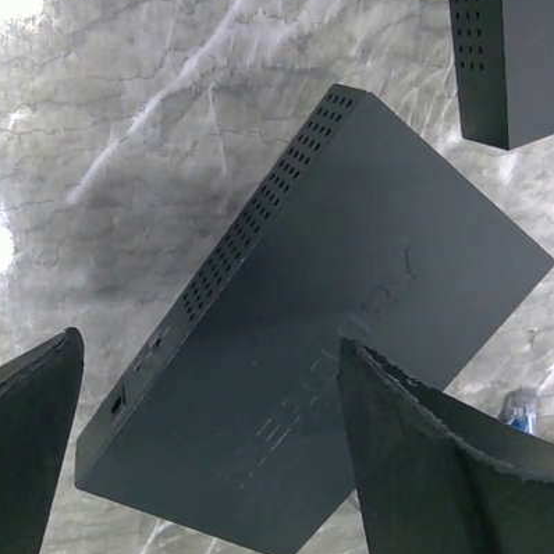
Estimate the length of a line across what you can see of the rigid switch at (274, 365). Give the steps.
Real size ≈ 15.6 cm
Edges: (147, 511), (451, 166)
Size in pixels = √((451 - 147)² + (511 - 166)²) = 460 px
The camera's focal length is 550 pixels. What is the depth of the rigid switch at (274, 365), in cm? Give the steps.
Distance = focal length · real size / size in pixels = 550 · 15.6 / 460 = 18.7 cm
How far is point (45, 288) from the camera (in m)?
0.181
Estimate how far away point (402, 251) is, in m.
0.176
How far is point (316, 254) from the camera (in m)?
0.169
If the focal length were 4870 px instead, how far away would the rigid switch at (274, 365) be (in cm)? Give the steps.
Distance = focal length · real size / size in pixels = 4870 · 15.6 / 460 = 165.2 cm
